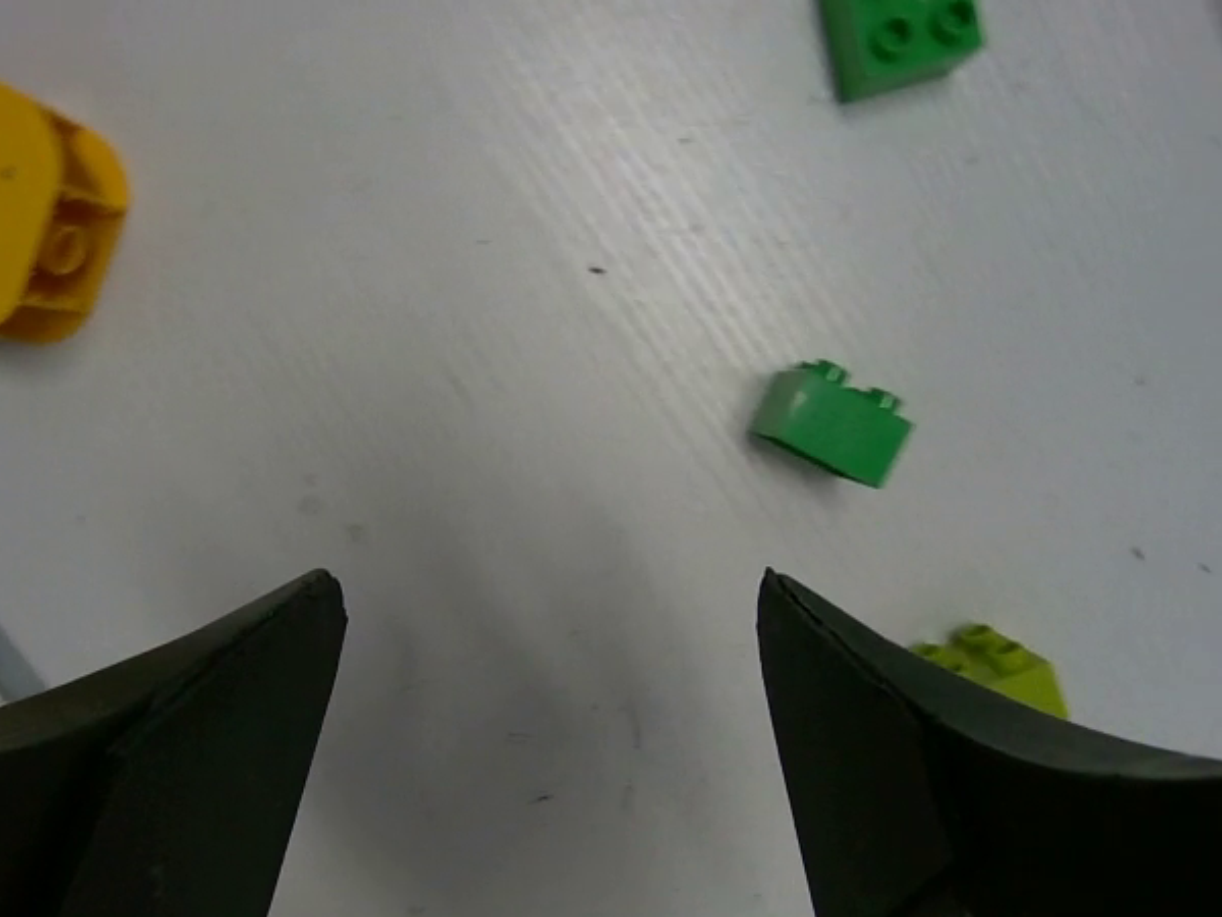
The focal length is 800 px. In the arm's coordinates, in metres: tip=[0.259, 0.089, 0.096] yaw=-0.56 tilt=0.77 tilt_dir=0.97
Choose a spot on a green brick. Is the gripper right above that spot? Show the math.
Green brick: at (889, 45)
Where the gripper would land: (549, 522)
Offset right in the image ≈ 0.084 m
Offset up in the image ≈ 0.124 m
Image right, in the arm's axes = (cos(yaw), sin(yaw)) = (cos(-0.56), sin(-0.56)) = (0.847, -0.531)
Image up, in the arm's axes = (-sin(yaw), cos(yaw)) = (0.531, 0.847)
Move = offset right · image right + offset up · image up = 0.084 · (0.847, -0.531) + 0.124 · (0.531, 0.847) = (0.137, 0.060) m
New position = tip + move = (0.259, 0.089) + (0.137, 0.060) = (0.396, 0.149) m
Distance to move = √(0.137² + 0.060²) = 0.150 m
Lined up (within 0.02 m)? 0.150 ≥ 0.02, so no
